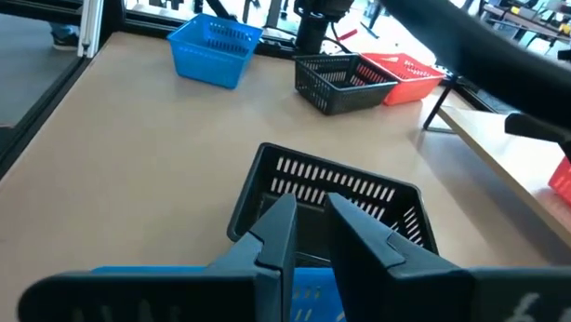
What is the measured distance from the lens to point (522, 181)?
37.4 centimetres

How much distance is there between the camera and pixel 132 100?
0.39 meters

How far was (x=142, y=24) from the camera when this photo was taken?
54.3cm

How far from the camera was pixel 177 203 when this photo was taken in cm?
28.1

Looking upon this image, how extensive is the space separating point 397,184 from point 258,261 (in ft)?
0.85

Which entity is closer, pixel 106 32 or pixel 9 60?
pixel 106 32

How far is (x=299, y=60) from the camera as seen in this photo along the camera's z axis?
0.49m

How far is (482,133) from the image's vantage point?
46.1cm

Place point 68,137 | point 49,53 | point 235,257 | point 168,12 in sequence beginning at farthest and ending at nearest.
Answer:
point 49,53 → point 168,12 → point 68,137 → point 235,257

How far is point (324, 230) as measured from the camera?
297 millimetres

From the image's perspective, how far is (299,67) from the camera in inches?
18.98

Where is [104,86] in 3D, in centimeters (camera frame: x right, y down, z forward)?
(-23.6, -9.8, 39.5)

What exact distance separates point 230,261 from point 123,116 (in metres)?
0.35

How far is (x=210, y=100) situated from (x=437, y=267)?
1.347 ft

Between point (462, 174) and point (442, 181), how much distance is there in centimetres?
5.3

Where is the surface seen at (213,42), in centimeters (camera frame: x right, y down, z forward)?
(-13.5, -22.3, 56.9)

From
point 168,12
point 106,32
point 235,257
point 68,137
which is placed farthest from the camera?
point 168,12

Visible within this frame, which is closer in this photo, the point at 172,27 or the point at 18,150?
the point at 18,150

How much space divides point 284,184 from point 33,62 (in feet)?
7.73

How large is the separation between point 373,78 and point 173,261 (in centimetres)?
46.1

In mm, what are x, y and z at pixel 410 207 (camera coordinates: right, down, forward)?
(120, 45, 289)

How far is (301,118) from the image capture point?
1.478ft

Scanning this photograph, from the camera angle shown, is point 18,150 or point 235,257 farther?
point 18,150
